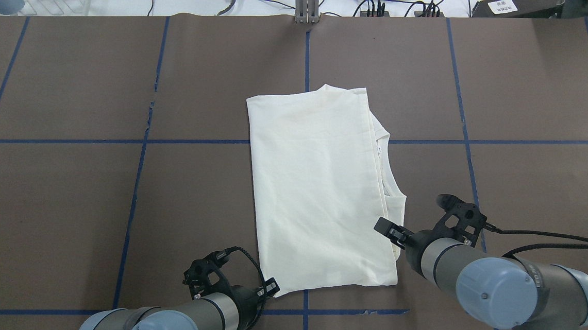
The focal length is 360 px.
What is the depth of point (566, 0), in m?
1.147
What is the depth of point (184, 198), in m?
0.841
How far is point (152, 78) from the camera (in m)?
0.958
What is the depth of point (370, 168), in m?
0.863
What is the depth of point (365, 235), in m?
0.811
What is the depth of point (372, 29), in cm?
102.7
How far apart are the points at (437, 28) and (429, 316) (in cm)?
78.0
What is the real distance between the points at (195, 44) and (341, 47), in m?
0.407
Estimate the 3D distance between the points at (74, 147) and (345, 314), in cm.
76.3
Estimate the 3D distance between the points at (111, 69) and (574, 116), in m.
1.229
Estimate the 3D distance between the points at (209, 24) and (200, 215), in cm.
56.5
